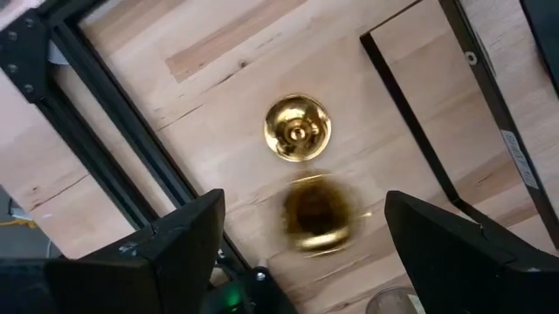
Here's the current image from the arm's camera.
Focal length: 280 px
Report the depth value at point x=257, y=55. Use cm. Just the number.
Answer: 27.2
Measure the straight-line distance from point x=257, y=55 to point x=531, y=93. Use cm. Just the number.
Answer: 21.1
Tell me which of point x=531, y=93 and point x=160, y=81 is more distant from the lens.
Answer: point x=160, y=81
What's the depth to point x=409, y=58? Use cm. Just the number.
Answer: 26.9
Between point x=251, y=150 and point x=160, y=81, how far is it? Use cm. Just the number.
Answer: 11.3
How far is it from point x=176, y=301 over to point x=145, y=121? Use cm. Just the number.
Answer: 25.9
Checking: how far is point x=251, y=150 from my camera right now? Use cm. Just the number.
Answer: 29.8
For this image, is the camera closer to point x=145, y=121 or not, when compared with point x=176, y=301?
Answer: nope
